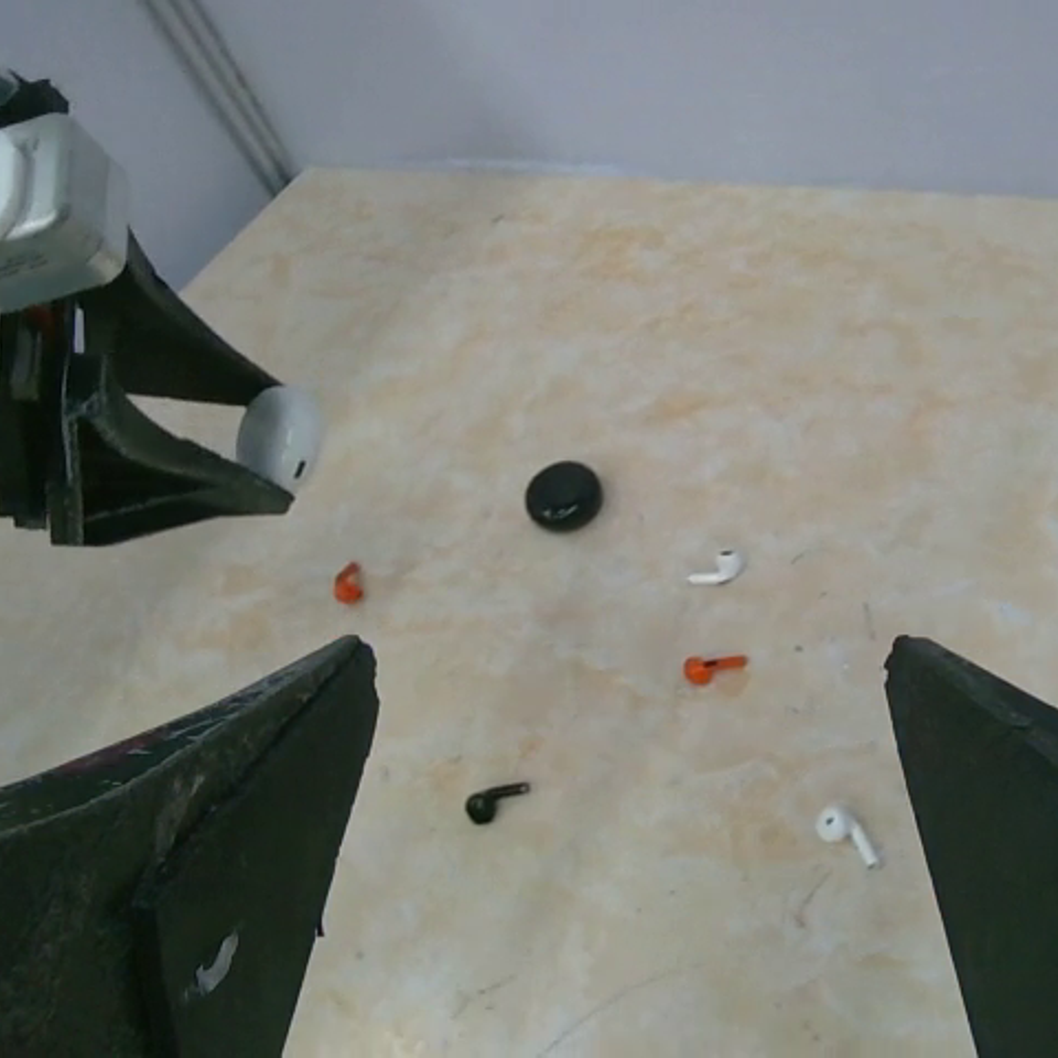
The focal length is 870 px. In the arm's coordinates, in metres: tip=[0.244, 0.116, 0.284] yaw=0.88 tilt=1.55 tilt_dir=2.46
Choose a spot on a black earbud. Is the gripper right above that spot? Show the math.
Black earbud: at (479, 805)
Where the gripper would land: (796, 988)
Gap right in the image ≈ -0.149 m
Gap up in the image ≈ 0.088 m
Image right, in the arm's axes = (cos(yaw), sin(yaw)) = (cos(0.88), sin(0.88)) = (0.637, 0.771)
Image up, in the arm's axes = (-sin(yaw), cos(yaw)) = (-0.771, 0.637)
Move = gap right · image right + gap up · image up = -0.149 · (0.637, 0.771) + 0.088 · (-0.771, 0.637) = (-0.163, -0.059) m
New position = tip + move = (0.244, 0.116) + (-0.163, -0.059) = (0.081, 0.057) m
Distance to move = √((-0.163)² + (-0.059)²) = 0.173 m
Lined up (within 0.02 m)? 0.173 ≥ 0.02, so no
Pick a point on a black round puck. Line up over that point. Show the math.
Black round puck: at (563, 494)
Where the gripper would land: (796, 988)
Gap right in the image ≈ -0.113 m
Gap up in the image ≈ 0.274 m
Image right, in the arm's axes = (cos(yaw), sin(yaw)) = (cos(0.88), sin(0.88)) = (0.637, 0.771)
Image up, in the arm's axes = (-sin(yaw), cos(yaw)) = (-0.771, 0.637)
Move = gap right · image right + gap up · image up = -0.113 · (0.637, 0.771) + 0.274 · (-0.771, 0.637) = (-0.283, 0.087) m
New position = tip + move = (0.244, 0.116) + (-0.283, 0.087) = (-0.039, 0.203) m
Distance to move = √((-0.283)² + 0.087²) = 0.296 m
Lined up before moving (within 0.02 m)? 0.296 ≥ 0.02, so no
